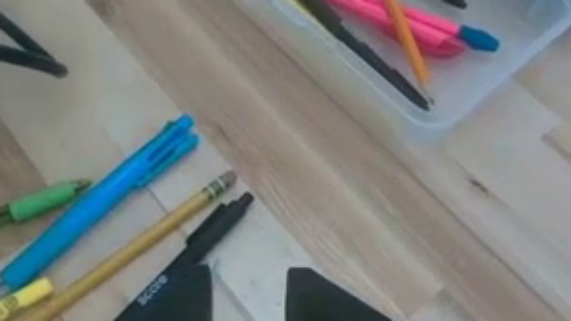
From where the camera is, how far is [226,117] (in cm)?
36.3

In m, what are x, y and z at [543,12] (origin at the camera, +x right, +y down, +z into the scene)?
(0.151, -0.088, 0.401)

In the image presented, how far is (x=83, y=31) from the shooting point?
1.251 ft

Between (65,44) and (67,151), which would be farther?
(65,44)

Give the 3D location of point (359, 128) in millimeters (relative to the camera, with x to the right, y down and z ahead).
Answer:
(41, -18, 371)

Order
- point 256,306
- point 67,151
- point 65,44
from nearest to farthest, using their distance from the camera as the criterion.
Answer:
point 256,306
point 67,151
point 65,44

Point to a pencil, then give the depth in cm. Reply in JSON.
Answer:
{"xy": [104, 274], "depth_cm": 30.1}

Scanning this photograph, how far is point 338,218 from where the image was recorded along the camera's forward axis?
33.9 cm

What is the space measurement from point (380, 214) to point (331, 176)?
0.03 m

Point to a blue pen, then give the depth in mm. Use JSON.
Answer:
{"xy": [96, 199], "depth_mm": 313}

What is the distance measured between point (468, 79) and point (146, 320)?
1.128 feet

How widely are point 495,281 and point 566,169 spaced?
0.283 feet

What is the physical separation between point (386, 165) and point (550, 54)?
140 millimetres

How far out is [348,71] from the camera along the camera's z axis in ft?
1.19

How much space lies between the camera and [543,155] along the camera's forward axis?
1.242 feet

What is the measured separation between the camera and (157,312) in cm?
8.3

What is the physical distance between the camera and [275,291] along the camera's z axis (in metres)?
0.31

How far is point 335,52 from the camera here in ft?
1.18

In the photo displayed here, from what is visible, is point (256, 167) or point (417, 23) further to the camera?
point (417, 23)
